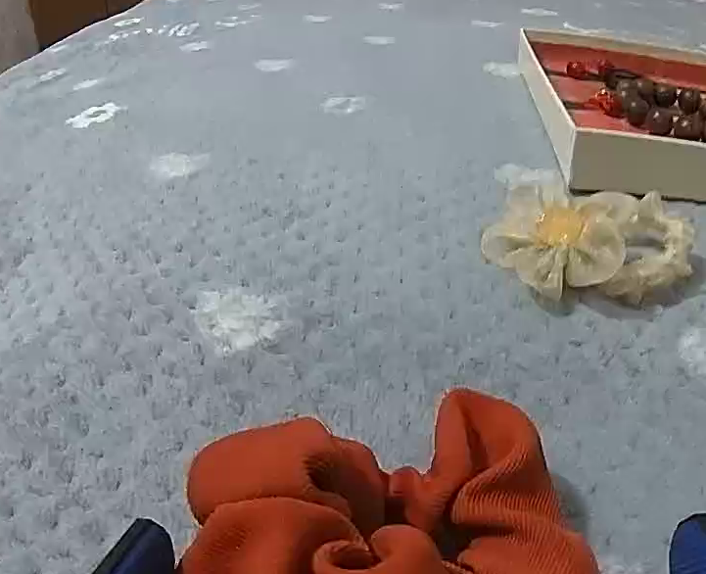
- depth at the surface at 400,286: 24.0 centimetres.
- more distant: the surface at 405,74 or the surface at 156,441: The surface at 405,74.
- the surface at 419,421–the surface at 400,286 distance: 6.9 centimetres.
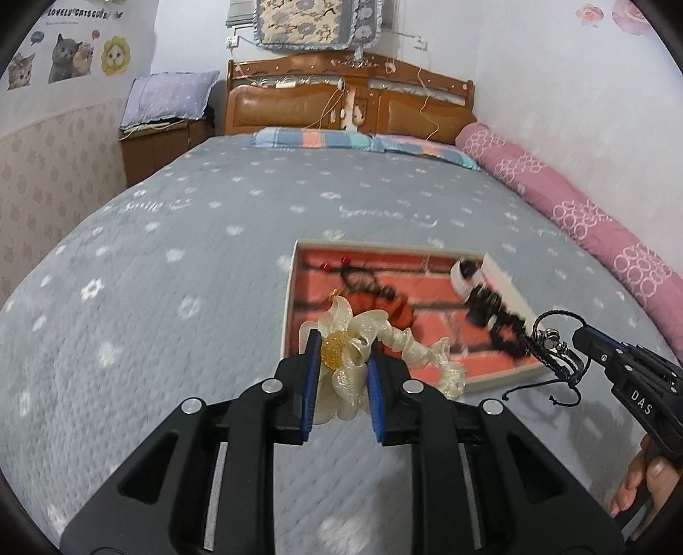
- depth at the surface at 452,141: 154.6 centimetres.
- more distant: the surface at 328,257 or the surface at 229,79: The surface at 229,79.
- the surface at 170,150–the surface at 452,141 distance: 185.4 centimetres.
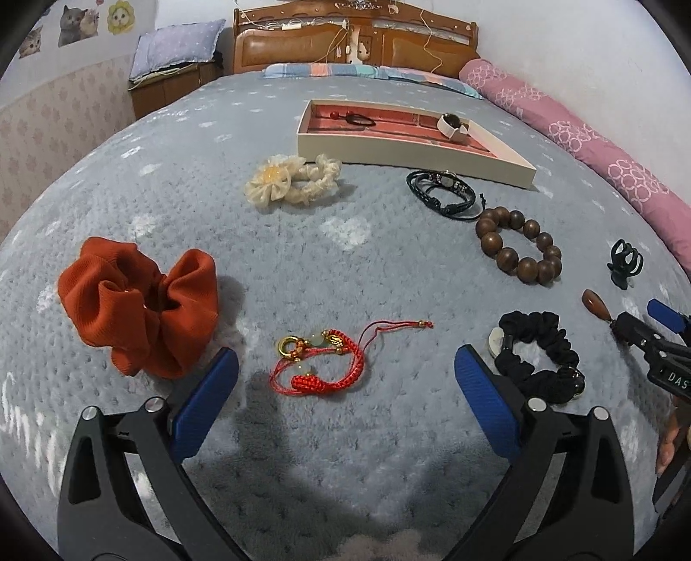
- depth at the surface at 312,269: 17.5 centimetres.
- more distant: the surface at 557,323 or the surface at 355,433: The surface at 557,323.
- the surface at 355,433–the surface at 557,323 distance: 14.3 centimetres.
